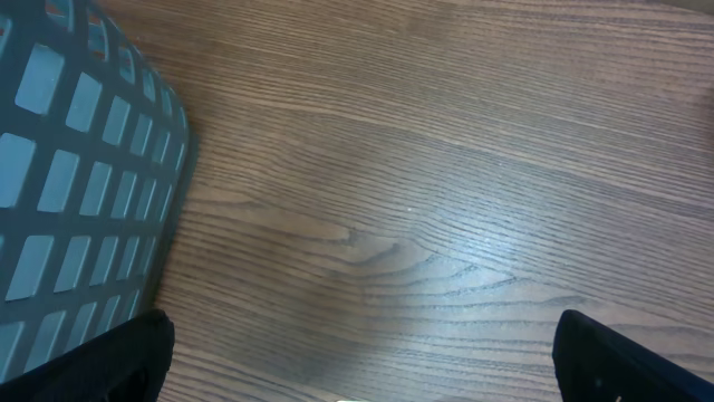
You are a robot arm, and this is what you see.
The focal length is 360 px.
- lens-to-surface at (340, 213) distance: 29.0 cm
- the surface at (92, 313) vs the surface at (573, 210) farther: The surface at (573, 210)
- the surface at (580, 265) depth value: 27.9 cm
